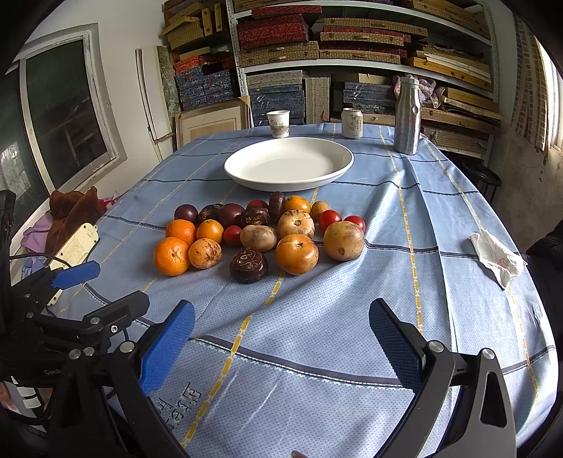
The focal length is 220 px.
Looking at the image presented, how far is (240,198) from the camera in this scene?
1.209 ft

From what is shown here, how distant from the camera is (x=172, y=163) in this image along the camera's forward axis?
0.574 m

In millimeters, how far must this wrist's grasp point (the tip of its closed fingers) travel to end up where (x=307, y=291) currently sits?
76

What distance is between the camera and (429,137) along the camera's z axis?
1073 millimetres

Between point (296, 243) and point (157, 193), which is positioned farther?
point (157, 193)

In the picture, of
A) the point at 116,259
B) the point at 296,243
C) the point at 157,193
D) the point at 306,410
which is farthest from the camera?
the point at 157,193

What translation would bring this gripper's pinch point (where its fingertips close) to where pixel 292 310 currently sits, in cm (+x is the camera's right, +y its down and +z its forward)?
(0.7, 2.5, 5.5)

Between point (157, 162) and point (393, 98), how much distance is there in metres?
1.782

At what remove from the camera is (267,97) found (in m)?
1.285

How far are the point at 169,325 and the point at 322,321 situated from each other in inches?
5.36

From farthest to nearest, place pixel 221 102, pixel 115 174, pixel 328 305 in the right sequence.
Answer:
pixel 221 102, pixel 115 174, pixel 328 305

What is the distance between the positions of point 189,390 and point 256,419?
5.8cm

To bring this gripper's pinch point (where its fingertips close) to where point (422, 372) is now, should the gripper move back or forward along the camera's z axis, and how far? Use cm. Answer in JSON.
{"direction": "back", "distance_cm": 7.3}

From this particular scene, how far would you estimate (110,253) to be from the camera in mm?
299

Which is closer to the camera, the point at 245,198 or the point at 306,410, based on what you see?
the point at 306,410

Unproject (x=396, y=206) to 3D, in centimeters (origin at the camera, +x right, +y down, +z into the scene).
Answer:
(17.9, -5.3, 30.6)

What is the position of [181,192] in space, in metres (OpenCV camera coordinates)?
(-0.220, -0.102, 0.423)

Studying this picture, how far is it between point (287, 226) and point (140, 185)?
484mm

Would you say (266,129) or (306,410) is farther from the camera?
(266,129)

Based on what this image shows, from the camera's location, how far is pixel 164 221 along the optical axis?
34.9 cm

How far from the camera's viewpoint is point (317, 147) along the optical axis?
47.4cm

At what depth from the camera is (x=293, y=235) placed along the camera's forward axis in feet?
0.753

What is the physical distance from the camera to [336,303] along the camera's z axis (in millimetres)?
198

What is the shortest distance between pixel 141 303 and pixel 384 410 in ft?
0.626

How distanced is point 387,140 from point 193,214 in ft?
1.919

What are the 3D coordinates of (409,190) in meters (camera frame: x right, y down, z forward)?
(0.225, -0.089, 0.334)

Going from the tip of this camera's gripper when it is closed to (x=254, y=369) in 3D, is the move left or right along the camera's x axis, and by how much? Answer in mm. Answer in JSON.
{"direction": "left", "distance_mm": 23}
